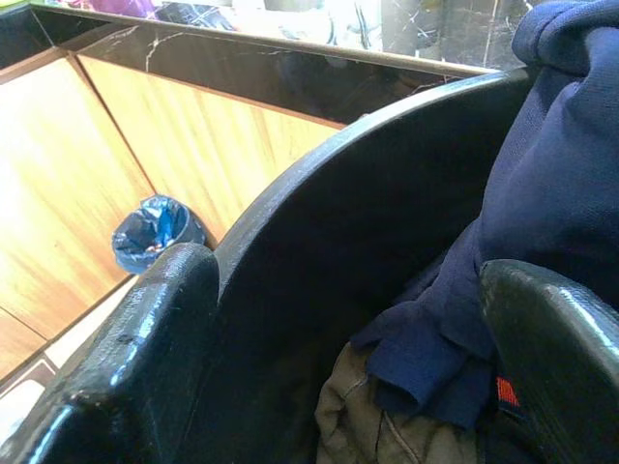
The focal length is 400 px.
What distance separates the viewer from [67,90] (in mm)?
896

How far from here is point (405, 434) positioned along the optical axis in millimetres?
209

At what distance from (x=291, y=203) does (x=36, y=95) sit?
39.22 inches

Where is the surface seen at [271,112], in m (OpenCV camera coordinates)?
(-0.067, -0.183, 0.609)

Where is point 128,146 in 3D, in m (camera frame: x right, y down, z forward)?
(-0.459, -0.209, 0.966)

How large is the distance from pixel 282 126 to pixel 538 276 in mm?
563

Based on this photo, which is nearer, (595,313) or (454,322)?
(595,313)

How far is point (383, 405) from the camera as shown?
0.700ft

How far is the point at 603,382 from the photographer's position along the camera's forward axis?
6.1 cm

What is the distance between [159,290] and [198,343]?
16 millimetres

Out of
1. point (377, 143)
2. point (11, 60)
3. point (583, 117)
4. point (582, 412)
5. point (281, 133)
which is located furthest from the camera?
point (11, 60)

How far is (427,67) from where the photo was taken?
336 mm

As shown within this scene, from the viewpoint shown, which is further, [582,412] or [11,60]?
[11,60]

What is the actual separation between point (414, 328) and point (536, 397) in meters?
0.142

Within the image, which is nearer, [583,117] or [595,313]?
[595,313]

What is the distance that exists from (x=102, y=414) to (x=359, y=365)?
0.633ft

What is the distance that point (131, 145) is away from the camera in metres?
0.980

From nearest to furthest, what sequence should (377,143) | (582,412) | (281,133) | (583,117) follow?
(582,412) < (583,117) < (377,143) < (281,133)

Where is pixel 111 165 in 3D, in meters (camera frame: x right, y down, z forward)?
(-0.494, -0.159, 0.954)

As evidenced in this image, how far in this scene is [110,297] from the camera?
104.5 cm

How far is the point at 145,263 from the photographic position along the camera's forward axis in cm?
97.3

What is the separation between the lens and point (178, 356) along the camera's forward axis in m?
0.070

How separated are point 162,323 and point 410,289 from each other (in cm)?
21.2
